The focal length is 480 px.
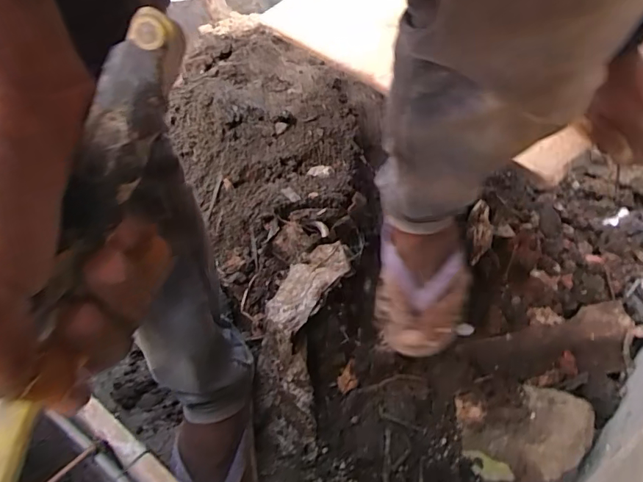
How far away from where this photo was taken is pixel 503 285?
0.680 metres

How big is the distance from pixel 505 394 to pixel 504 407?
24mm

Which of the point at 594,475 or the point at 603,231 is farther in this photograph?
the point at 603,231

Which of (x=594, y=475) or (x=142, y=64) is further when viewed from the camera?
(x=594, y=475)

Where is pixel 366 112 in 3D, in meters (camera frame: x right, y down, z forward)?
(0.072, -0.206, 0.772)

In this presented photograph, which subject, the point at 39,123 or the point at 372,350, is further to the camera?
the point at 372,350

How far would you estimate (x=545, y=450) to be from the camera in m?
0.497

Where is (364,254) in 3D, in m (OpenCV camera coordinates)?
(0.057, 0.018, 0.643)

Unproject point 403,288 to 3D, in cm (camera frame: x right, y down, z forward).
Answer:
(9.5, 5.4, 55.2)

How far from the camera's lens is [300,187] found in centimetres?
66.2

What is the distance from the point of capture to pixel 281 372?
0.569m

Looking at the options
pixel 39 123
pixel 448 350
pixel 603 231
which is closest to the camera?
pixel 39 123

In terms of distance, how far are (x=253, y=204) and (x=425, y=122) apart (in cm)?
39.6

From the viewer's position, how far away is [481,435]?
54.6cm

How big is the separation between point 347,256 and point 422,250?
105 mm

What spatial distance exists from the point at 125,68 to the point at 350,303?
48.3cm

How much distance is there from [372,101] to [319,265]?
320 millimetres

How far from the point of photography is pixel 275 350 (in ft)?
1.912

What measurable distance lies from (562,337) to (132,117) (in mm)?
615

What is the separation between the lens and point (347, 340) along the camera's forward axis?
0.587 m

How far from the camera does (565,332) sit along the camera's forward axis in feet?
2.060

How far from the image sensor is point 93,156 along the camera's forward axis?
180 millimetres

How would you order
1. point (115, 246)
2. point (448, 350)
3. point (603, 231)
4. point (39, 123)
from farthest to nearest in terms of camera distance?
point (603, 231) > point (448, 350) > point (115, 246) > point (39, 123)
